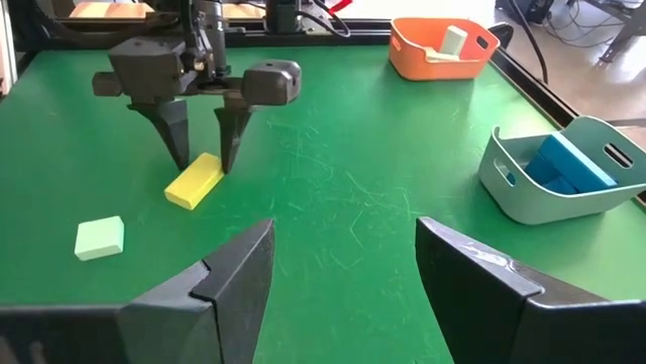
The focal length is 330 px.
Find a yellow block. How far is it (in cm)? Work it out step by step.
Location: (185, 192)
Endpoints: (175, 202), (218, 159)
Apparent size = √((218 - 175)² + (202 - 159)²) = 61 px
Physical size ≈ 6.0 cm
Depth = focal length · physical size / apparent size = 330 · 6.0 / 61 = 32.5 cm
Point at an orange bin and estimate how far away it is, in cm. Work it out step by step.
Location: (418, 33)
Endpoints: (390, 49), (496, 49)
Apparent size = 496 - 390 = 106 px
Physical size ≈ 15.6 cm
Depth = focal length · physical size / apparent size = 330 · 15.6 / 106 = 48.6 cm
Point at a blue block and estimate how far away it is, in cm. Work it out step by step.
Location: (575, 166)
Endpoints: (544, 140), (601, 189)
Apparent size = √((601 - 544)² + (189 - 140)²) = 75 px
Physical size ≈ 7.1 cm
Depth = focal length · physical size / apparent size = 330 · 7.1 / 75 = 31.2 cm
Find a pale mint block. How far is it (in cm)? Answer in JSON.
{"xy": [99, 234], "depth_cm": 27.1}
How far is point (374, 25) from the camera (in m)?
0.609
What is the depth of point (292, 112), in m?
0.426
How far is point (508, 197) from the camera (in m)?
0.323
